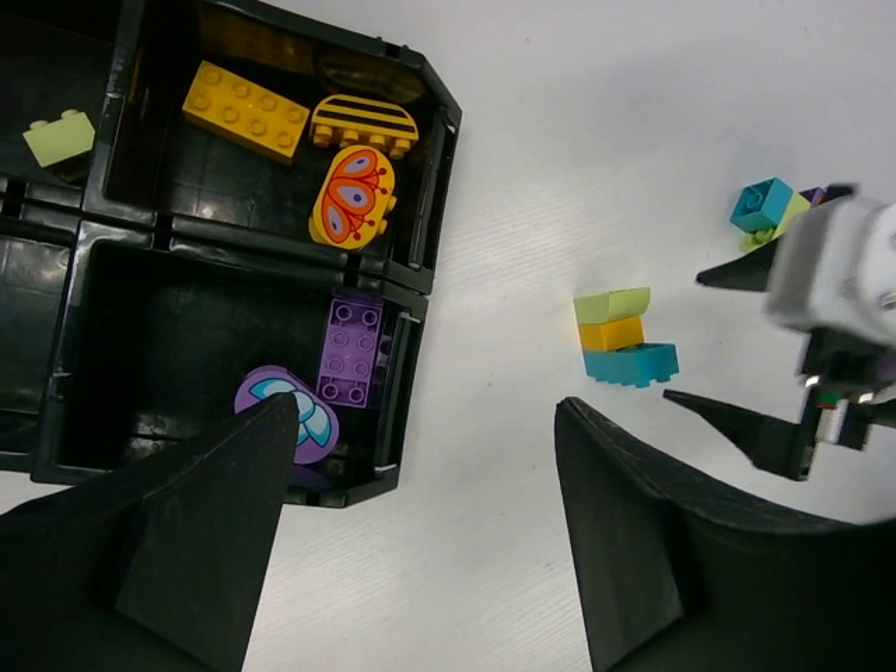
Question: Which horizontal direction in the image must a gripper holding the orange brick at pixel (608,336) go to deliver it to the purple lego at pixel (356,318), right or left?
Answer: left

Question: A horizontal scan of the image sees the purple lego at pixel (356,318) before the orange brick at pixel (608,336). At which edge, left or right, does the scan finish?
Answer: right

